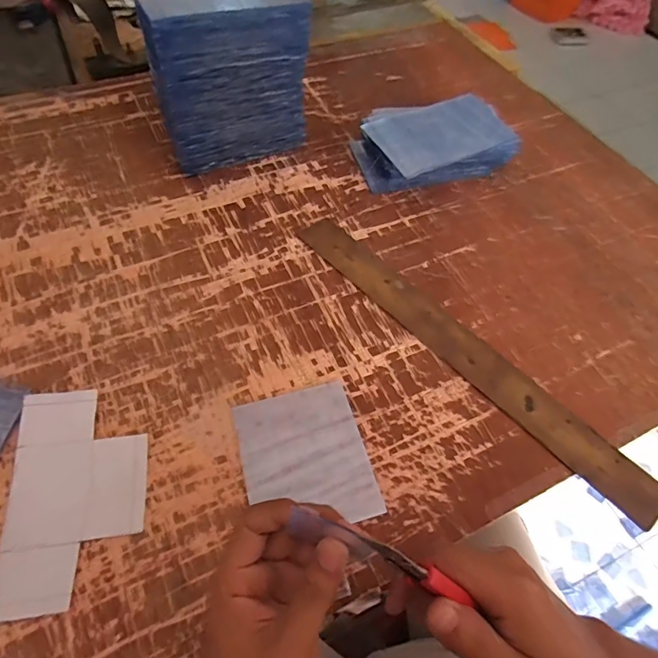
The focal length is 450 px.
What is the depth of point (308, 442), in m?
0.39
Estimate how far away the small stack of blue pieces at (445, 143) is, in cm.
60.0
